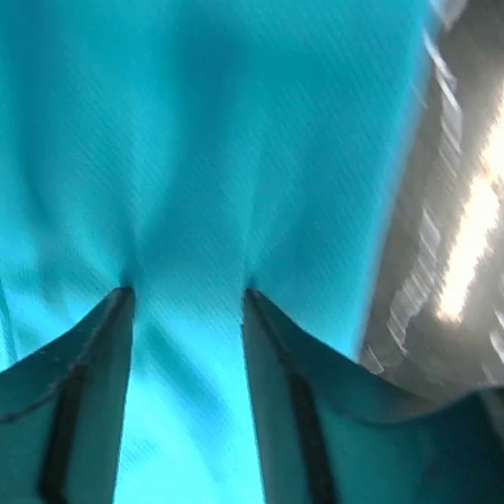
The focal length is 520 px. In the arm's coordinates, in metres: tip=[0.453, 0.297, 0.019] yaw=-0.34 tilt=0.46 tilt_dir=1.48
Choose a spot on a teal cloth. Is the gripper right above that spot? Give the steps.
Teal cloth: pixel (78, 102)
Going straight down, the gripper lands at: (185, 298)
Error right in the picture ≈ -0.025 m
Error up in the picture ≈ 0.056 m
Picture right, in the arm's axes = (cos(yaw), sin(yaw)) = (cos(-0.34), sin(-0.34)) = (0.943, -0.333)
Picture up, in the arm's axes = (-sin(yaw), cos(yaw)) = (0.333, 0.943)
Move = error right × picture right + error up × picture up = -0.025 × (0.943, -0.333) + 0.056 × (0.333, 0.943) = (-0.005, 0.061) m
New position = tip + move = (0.453, 0.297) + (-0.005, 0.061) = (0.448, 0.358) m
Distance to move = √((-0.005)² + 0.061²) = 0.061 m
Lined up (within 0.02 m)? 0.061 ≥ 0.02, so no
